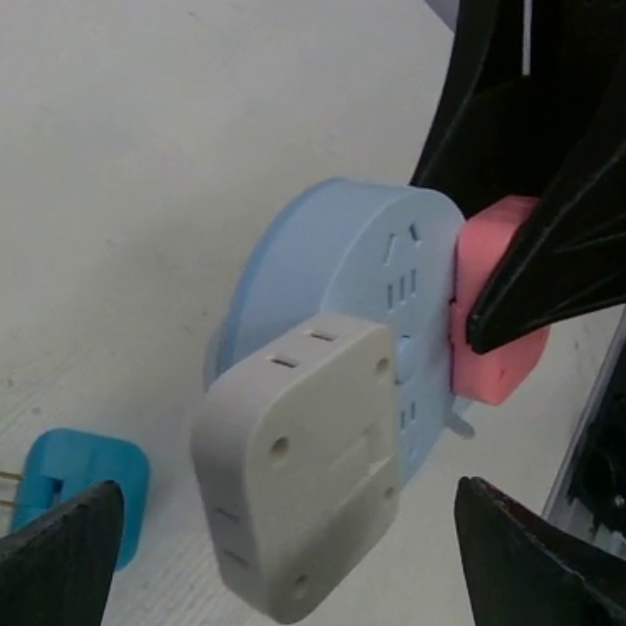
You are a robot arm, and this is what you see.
Moving straight at a fixed speed, which of the round blue socket at x=361, y=250 or the blue plug at x=67, y=460 would take the camera fewer seconds to touch? -> the round blue socket
If you cut out the pink plug at x=489, y=380 and the blue plug at x=67, y=460 and pasted them in a row reversing their left-to-right order, which would be leftmost, the blue plug at x=67, y=460 or the pink plug at x=489, y=380? -> the pink plug
Moving the blue plug at x=67, y=460 which way, right or left, would make it less off-centre in the picture? -> right
To make more packing room between the gripper and the pink plug at x=489, y=380, which direction should the pink plug at x=489, y=380 be pushed, as seen from the camera, right or left? -> right
